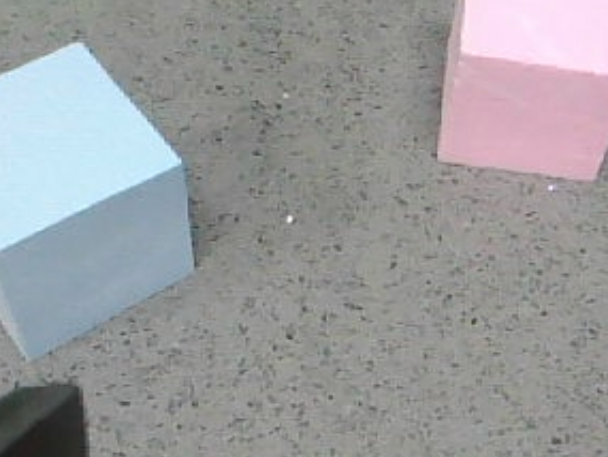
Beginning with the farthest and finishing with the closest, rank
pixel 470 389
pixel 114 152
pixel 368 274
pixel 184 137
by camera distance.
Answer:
pixel 184 137 > pixel 368 274 > pixel 470 389 > pixel 114 152

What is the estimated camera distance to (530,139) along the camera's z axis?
1.253 ft

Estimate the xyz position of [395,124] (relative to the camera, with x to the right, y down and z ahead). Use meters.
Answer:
(0.036, -0.041, 0.411)

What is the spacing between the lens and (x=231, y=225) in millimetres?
381

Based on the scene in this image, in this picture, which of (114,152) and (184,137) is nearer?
(114,152)

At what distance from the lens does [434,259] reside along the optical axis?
0.374 meters

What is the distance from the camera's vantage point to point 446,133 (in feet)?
1.270

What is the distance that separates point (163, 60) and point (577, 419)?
21.4 centimetres

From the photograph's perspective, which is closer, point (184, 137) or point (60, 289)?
point (60, 289)

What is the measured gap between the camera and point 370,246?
37.7 centimetres

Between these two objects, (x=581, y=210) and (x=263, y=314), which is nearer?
(x=263, y=314)

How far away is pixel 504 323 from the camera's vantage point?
1.178 feet

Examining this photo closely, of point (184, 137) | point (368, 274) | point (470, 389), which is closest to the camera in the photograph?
point (470, 389)

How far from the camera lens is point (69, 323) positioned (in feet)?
1.133

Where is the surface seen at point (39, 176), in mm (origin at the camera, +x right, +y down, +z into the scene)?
(-75, -15, 316)

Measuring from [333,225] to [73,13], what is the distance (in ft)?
0.477

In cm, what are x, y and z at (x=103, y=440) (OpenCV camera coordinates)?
(-6.0, 6.4, 33.3)

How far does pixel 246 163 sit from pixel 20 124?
9.4 cm

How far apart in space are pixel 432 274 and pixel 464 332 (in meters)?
0.025

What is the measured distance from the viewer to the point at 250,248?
375mm

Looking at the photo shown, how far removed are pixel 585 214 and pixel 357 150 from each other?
91 millimetres

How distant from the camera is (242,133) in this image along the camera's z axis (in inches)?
15.99

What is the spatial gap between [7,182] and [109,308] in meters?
0.060
